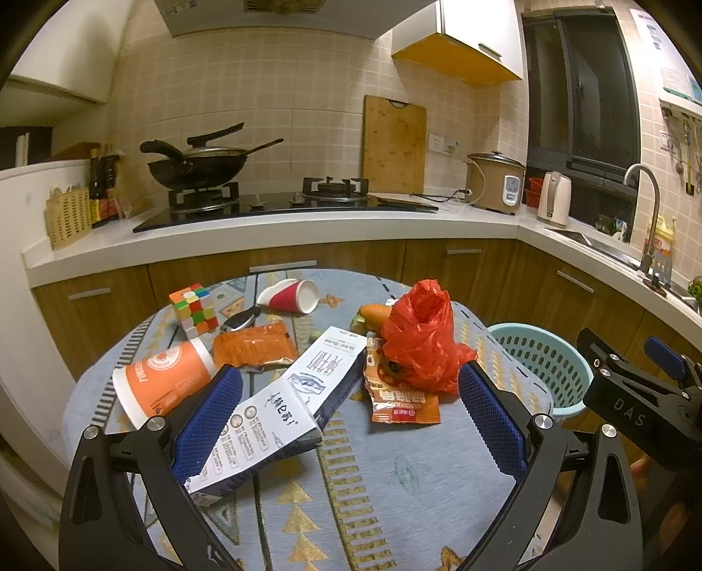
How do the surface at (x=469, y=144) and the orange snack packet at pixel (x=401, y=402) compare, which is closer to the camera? the orange snack packet at pixel (x=401, y=402)
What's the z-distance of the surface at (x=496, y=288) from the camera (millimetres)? approx. 862 mm
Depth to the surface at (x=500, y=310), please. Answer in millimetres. approx. 890 mm
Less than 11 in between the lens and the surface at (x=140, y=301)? no
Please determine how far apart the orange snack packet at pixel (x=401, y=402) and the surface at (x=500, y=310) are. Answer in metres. approx. 0.822 m
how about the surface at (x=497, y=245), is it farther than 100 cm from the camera no
